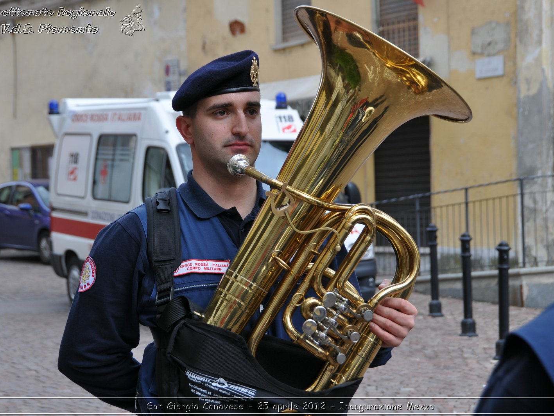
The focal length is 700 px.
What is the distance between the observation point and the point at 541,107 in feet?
32.5

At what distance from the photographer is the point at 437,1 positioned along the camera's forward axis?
11.1 meters

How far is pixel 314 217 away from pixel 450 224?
31.0 ft

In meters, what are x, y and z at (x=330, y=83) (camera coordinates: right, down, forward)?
(0.16, -0.38, 2.11)

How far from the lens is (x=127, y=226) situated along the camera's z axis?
6.97ft

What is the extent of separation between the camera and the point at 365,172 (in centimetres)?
1257

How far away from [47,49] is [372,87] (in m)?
18.5

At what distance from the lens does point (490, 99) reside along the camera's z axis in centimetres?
1048

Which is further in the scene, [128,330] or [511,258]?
[511,258]

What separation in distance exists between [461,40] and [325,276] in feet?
31.8

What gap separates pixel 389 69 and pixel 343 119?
0.21m

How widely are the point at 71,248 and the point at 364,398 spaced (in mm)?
4926

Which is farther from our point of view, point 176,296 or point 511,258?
point 511,258

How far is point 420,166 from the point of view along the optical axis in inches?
470

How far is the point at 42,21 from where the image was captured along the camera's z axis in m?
18.9

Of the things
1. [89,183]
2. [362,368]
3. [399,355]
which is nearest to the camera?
[362,368]

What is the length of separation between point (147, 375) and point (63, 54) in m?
17.8

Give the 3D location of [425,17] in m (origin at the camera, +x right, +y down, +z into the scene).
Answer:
(2.42, -3.10, 11.33)

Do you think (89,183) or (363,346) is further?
(89,183)

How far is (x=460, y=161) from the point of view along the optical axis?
36.1 ft

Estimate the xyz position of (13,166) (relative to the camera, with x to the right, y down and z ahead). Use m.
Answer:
(-7.66, -1.21, 20.39)

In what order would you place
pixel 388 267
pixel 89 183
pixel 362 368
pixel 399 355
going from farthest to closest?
1. pixel 388 267
2. pixel 89 183
3. pixel 399 355
4. pixel 362 368

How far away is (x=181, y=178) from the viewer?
7.38 meters
